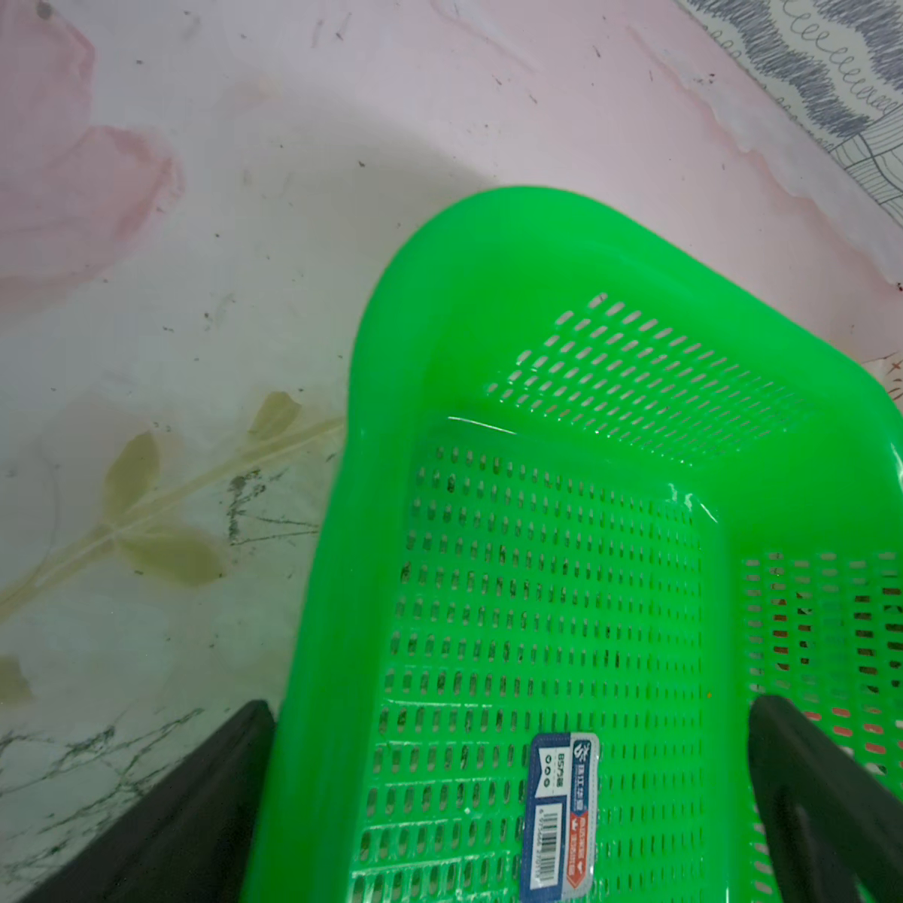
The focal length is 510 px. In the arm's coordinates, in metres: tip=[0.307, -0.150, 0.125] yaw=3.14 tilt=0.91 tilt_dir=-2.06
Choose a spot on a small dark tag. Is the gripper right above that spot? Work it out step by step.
Small dark tag: at (559, 814)
Going straight down, the gripper lands at: (363, 669)
Gap right in the image ≈ 0.075 m
Gap up in the image ≈ -0.052 m
Image right, in the arm's axes = (cos(yaw), sin(yaw)) = (cos(3.14), sin(3.14)) = (-1.000, 0.002)
Image up, in the arm's axes = (-sin(yaw), cos(yaw)) = (-0.002, -1.000)
Move = gap right × image right + gap up × image up = 0.075 × (-1.000, 0.002) + (-0.052) × (-0.002, -1.000) = (-0.075, 0.052) m
New position = tip + move = (0.307, -0.150) + (-0.075, 0.052) = (0.232, -0.098) m
Length of the move = √((-0.075)² + 0.052²) = 0.091 m
Lined up (within 0.02 m)? 0.091 ≥ 0.02, so no
